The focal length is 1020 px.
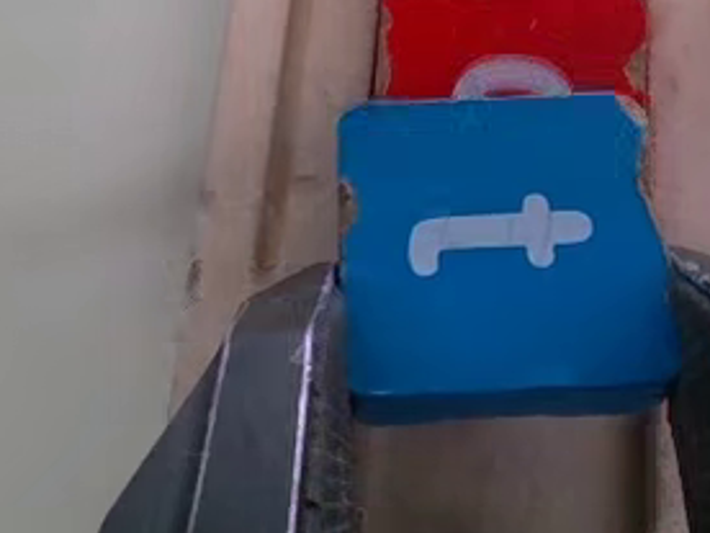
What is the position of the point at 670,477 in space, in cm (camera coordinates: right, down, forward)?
(3.3, 2.2, 10.7)

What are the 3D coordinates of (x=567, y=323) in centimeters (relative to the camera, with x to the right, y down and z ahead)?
(1.9, 0.5, 9.3)

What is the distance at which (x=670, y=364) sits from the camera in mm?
89

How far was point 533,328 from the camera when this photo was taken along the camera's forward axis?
0.305ft

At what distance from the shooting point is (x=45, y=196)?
0.401ft

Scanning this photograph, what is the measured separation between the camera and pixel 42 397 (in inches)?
4.51

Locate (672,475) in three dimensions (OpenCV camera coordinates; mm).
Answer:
(33, 22, 107)

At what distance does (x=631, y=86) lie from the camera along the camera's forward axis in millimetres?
116

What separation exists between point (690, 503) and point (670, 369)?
0.45 inches

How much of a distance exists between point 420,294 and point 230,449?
32 mm

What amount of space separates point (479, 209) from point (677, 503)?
0.123 feet

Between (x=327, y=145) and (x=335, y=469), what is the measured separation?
0.06m

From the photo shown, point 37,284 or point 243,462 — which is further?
point 37,284

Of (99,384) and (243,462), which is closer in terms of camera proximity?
(243,462)

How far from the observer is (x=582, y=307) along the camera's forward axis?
0.09 meters

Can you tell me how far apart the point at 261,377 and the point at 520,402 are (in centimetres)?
2.8

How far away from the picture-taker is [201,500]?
0.07 meters

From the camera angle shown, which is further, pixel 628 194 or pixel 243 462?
pixel 628 194

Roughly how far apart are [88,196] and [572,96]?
0.191 ft

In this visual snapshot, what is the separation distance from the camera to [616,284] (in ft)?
0.31

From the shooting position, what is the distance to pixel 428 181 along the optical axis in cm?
10.1
